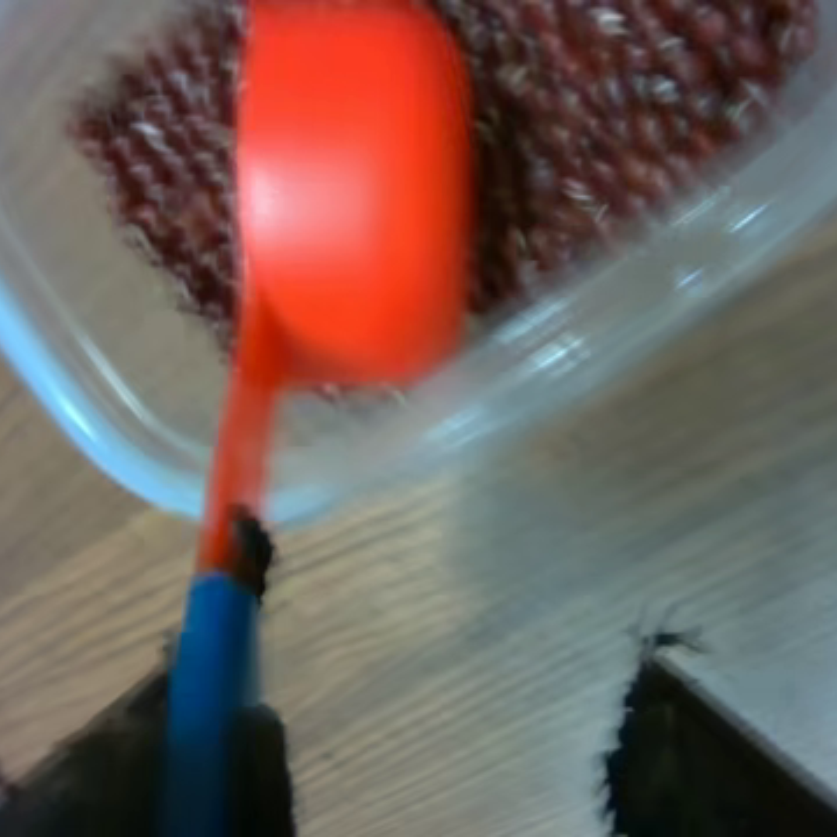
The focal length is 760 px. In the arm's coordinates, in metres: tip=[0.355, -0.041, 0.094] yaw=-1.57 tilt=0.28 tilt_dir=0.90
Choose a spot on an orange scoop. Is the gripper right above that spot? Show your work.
Orange scoop: pixel (356, 108)
Where the gripper would land: (527, 453)
Gap right in the image ~ -0.022 m
Gap up in the image ~ 0.075 m
Image right, in the arm's axes = (cos(yaw), sin(yaw)) = (cos(-1.57), sin(-1.57)) = (0.001, -1.000)
Image up, in the arm's axes = (-sin(yaw), cos(yaw)) = (1.000, 0.001)
Move = gap right * image right + gap up * image up = -0.022 * (0.001, -1.000) + 0.075 * (1.000, 0.001) = (0.075, 0.022) m
Target = tip + move = (0.355, -0.041) + (0.075, 0.022) = (0.430, -0.019) m
Distance to move = sqrt(0.075**2 + 0.022**2) = 0.078 m
Lined up (within 0.02 m)? 0.078 >= 0.02, so no
